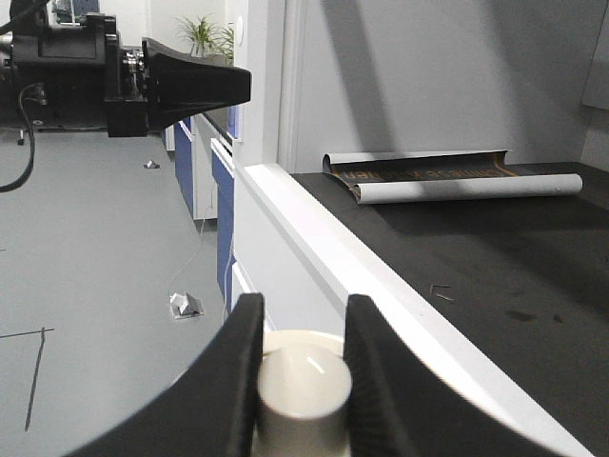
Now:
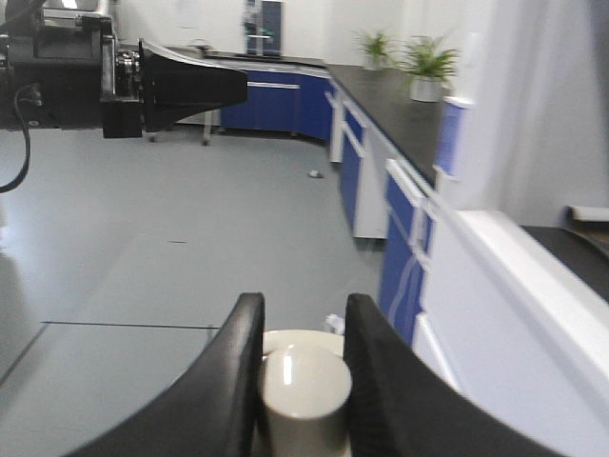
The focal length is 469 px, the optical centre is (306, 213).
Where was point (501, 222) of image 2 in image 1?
[275, 170]
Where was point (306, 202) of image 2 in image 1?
[143, 192]
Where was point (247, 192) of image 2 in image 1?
[76, 188]
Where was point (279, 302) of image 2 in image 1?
[119, 291]
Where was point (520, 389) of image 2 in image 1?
[287, 290]
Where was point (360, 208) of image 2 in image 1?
[196, 191]
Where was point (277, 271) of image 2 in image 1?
[115, 262]
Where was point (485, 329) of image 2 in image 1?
[268, 255]
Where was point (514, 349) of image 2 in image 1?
[282, 262]
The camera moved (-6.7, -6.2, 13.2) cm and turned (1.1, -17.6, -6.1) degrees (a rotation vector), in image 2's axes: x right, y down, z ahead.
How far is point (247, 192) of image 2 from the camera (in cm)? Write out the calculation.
Same point in image 1: (76, 188)
Lens distortion: small
With the camera's turn undone = (76, 188) rotated by (-1.1, 17.6, 6.1) degrees = (239, 184)
Disparity in x = 239 - 247 = -8 px, too small to triangulate
Depth by eye: about 321.9 cm
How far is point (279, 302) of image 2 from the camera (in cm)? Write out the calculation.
Same point in image 1: (119, 291)
Lens distortion: small
With the camera's turn undone = (119, 291) rotated by (-1.1, 17.6, 6.1) degrees = (265, 283)
Disparity in y = 283 - 302 = -19 px
Pixels from centre = 283 - 213 = 70 px
Depth = (focal length * move down - pixels from centre * move ahead) / disparity = (469 * (-6.2) - 70 * 13.2) / (-19) = (-2907.8 - 924) / (-19) = -3831.8 / (-19) = 201.7 cm
